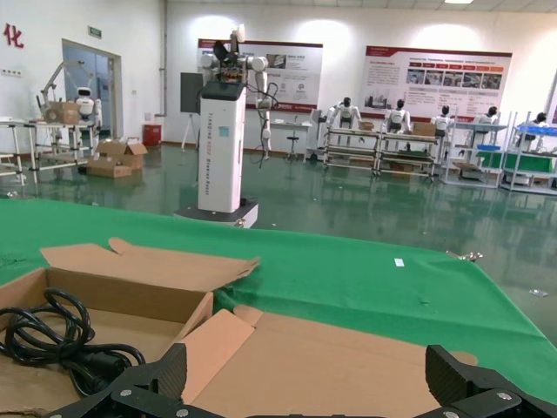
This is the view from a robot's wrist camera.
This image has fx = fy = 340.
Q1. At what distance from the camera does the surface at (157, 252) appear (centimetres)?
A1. I'd estimate 66.7 centimetres.

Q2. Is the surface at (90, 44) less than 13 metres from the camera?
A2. Yes

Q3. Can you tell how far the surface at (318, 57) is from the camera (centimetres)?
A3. Around 632.9 centimetres.

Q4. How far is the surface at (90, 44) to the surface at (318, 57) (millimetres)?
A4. It comes to 3869 millimetres.

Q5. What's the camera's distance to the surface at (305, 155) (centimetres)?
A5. Somewhere near 659.9 centimetres.

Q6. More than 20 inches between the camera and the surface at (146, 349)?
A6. No

